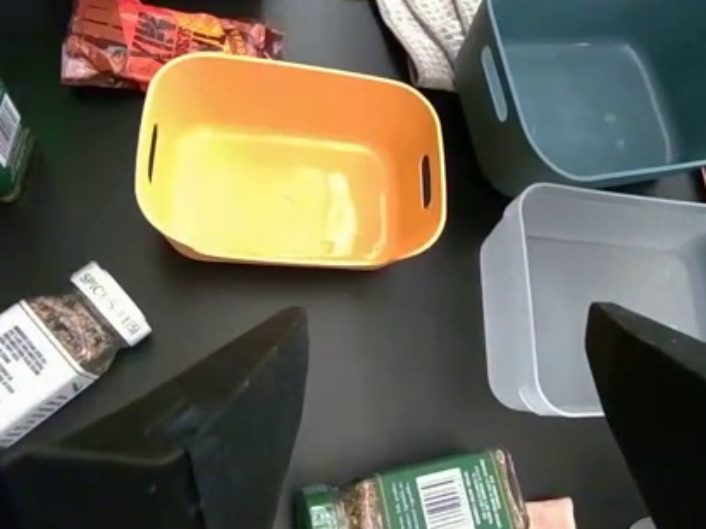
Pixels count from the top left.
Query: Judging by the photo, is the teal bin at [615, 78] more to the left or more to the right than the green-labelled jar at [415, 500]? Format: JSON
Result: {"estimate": "right"}
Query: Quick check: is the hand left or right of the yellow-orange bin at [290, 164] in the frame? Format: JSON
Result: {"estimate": "right"}
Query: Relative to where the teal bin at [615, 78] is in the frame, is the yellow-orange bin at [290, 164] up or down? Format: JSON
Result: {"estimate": "down"}
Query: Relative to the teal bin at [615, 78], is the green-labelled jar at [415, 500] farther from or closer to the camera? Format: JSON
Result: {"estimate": "closer"}
